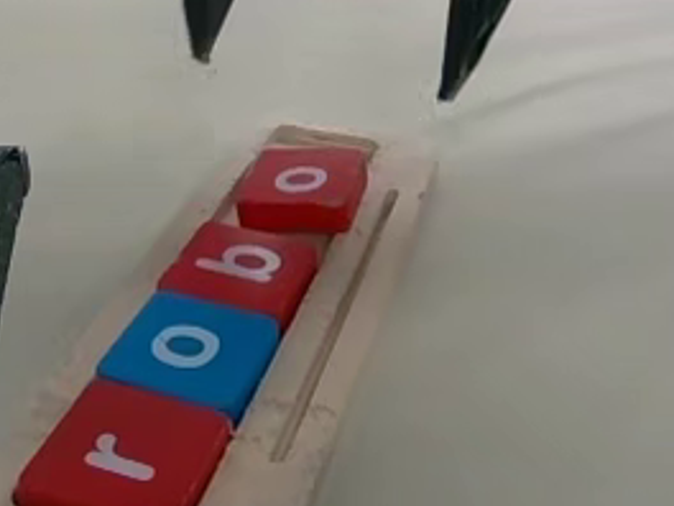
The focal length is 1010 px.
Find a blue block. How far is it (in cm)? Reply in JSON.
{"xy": [197, 351], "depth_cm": 23.8}
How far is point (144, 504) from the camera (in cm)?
19.8
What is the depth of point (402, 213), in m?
0.315
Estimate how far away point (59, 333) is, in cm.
27.2
